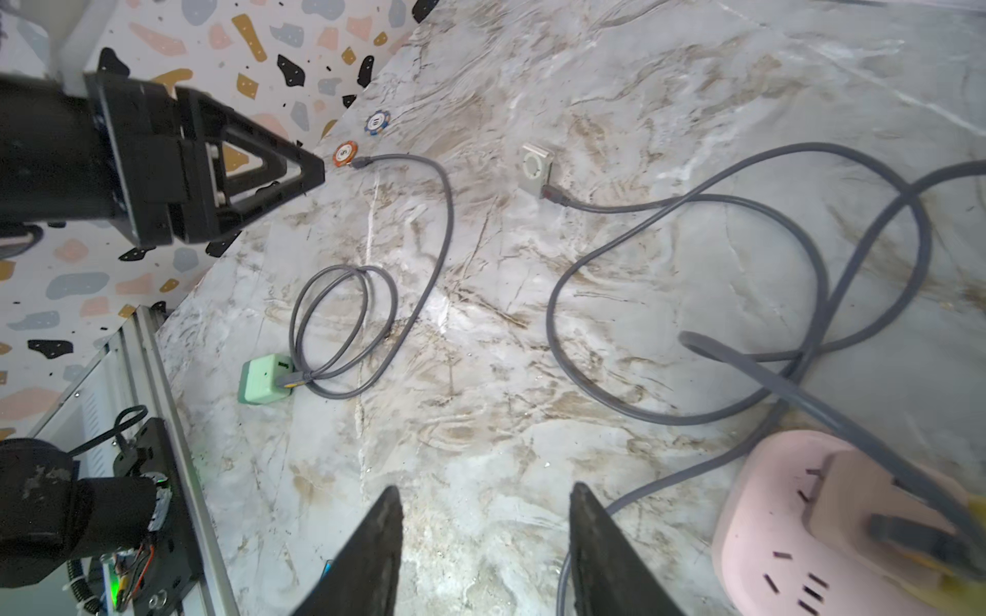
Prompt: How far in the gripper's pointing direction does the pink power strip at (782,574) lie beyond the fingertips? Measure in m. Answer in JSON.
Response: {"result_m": 0.03}

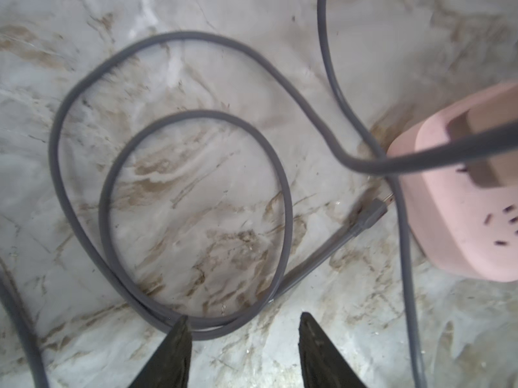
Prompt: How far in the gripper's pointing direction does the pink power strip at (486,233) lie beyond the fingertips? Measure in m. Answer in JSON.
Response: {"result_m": 0.04}

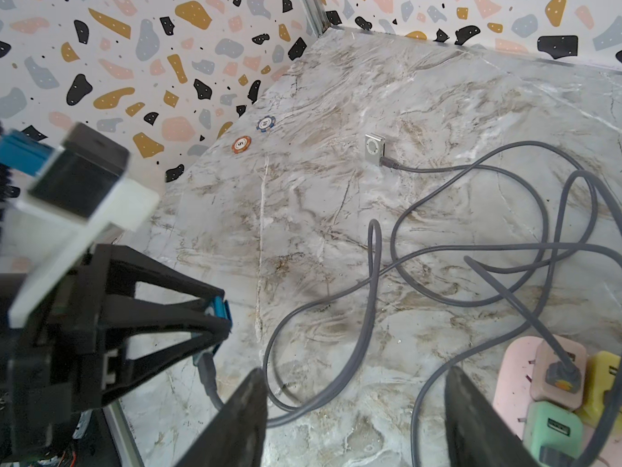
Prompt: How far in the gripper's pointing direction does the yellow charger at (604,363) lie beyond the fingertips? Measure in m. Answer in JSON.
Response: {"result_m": 0.08}

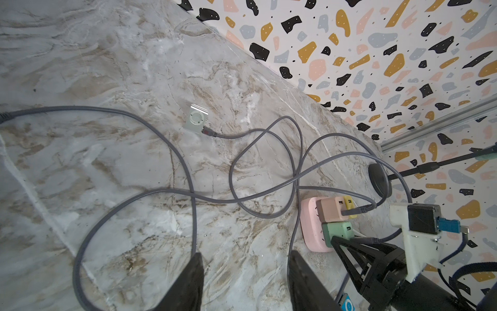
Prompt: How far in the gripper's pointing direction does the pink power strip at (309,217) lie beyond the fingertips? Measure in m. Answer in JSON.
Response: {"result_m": 0.19}

